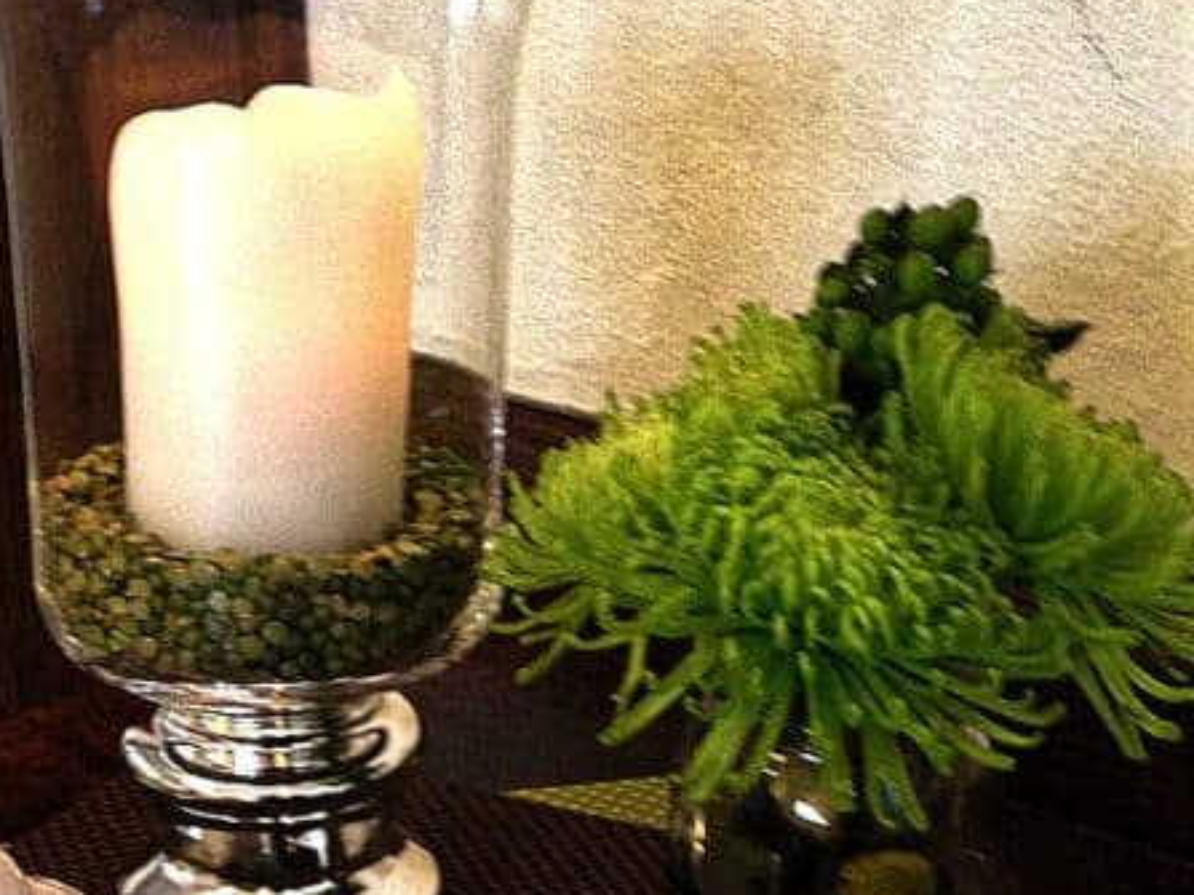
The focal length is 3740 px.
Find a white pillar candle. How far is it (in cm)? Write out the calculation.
Pixel: (265, 313)
Opposite edges: (255, 549), (276, 89)
Size in pixels = sqrt((276 - 255)**2 + (549 - 89)**2) = 460 px
Real size ~ 11.4 cm
Distance = focal length * real size / size in pixels = 3740 * 11.4 / 460 = 92.7 cm
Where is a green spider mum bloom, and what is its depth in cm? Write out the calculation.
Pixel: (775, 581)
Opposite edges: (556, 452), (1037, 730)
Size in pixels = sqrt((1037 - 556)**2 + (730 - 452)**2) = 556 px
Real size ~ 12.1 cm
Distance = focal length * real size / size in pixels = 3740 * 12.1 / 556 = 81.4 cm
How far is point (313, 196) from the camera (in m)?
0.913
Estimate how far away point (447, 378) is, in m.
0.990
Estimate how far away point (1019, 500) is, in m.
0.813
